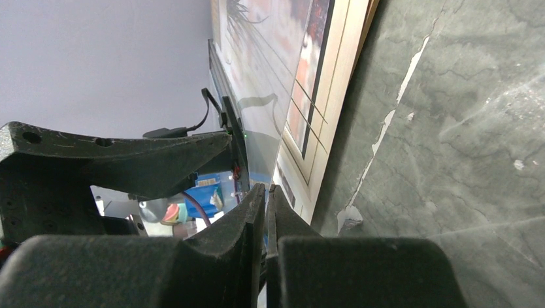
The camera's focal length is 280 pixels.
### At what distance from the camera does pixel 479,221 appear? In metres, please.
0.078 m

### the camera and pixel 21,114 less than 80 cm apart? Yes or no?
yes

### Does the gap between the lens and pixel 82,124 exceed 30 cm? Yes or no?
yes

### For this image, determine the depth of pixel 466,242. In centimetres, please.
8.4 cm

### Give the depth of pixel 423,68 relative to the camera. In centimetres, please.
8.9 cm

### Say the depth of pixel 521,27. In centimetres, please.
6.2 cm

